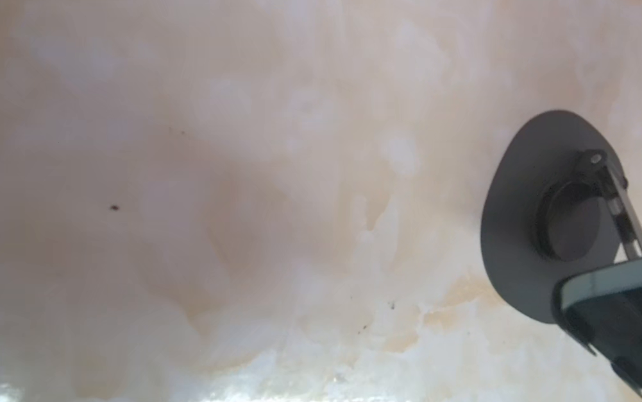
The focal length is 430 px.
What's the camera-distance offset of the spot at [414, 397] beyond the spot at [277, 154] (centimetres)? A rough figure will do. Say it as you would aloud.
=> two centimetres
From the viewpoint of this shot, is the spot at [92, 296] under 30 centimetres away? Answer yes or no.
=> yes
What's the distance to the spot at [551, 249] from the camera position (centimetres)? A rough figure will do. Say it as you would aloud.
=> sixteen centimetres
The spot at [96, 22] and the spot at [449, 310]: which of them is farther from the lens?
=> the spot at [449, 310]
